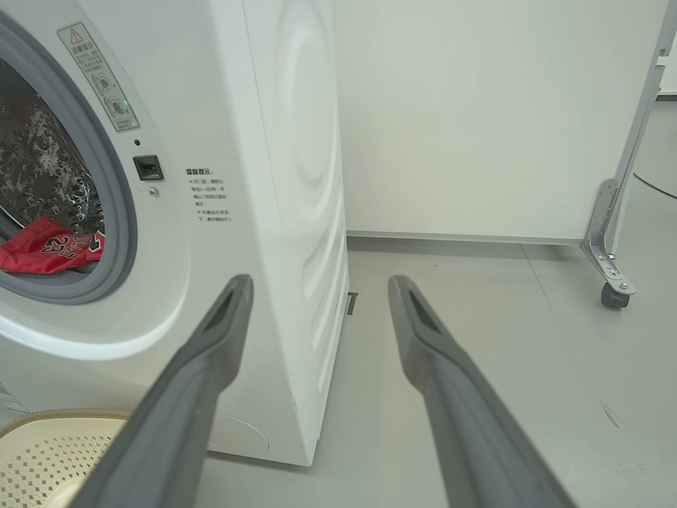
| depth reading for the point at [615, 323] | 733 millimetres. |
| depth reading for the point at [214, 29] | 215 millimetres. |
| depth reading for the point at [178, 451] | 54 millimetres. |
